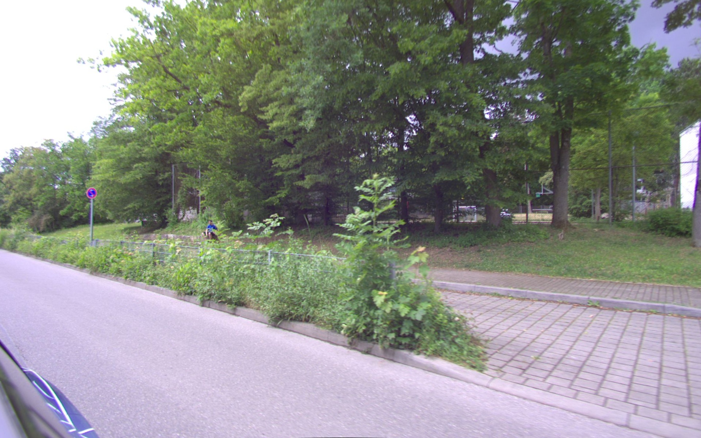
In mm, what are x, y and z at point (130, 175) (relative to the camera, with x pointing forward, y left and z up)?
(25632, 15125, 2925)

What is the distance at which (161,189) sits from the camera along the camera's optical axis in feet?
91.3

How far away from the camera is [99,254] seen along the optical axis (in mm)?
11037

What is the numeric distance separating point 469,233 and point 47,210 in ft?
225

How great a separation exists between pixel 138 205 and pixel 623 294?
2711 cm

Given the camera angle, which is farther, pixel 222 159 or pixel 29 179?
pixel 29 179

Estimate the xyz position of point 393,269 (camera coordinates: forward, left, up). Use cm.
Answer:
(1047, -139, -143)

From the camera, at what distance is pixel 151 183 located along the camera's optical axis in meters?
27.8

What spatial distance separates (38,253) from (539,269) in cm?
2092

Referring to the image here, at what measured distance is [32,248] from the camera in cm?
1801

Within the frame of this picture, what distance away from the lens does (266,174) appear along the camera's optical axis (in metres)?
18.3

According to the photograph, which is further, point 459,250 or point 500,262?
point 459,250

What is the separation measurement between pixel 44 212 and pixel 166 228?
47104 millimetres

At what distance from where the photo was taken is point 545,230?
481 inches

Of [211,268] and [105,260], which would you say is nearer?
[211,268]

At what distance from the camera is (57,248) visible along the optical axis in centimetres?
1522

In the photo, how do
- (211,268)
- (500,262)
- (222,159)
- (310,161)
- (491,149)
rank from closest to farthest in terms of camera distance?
1. (211,268)
2. (500,262)
3. (491,149)
4. (310,161)
5. (222,159)

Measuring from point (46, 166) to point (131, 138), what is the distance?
3900 centimetres

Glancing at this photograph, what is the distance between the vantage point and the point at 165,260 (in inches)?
363

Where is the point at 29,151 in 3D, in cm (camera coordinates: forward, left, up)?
(5670, 4912, 1001)

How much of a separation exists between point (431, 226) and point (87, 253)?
12.6 metres

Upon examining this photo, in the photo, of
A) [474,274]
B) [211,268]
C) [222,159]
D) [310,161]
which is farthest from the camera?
[222,159]

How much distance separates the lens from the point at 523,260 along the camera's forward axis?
10197 millimetres
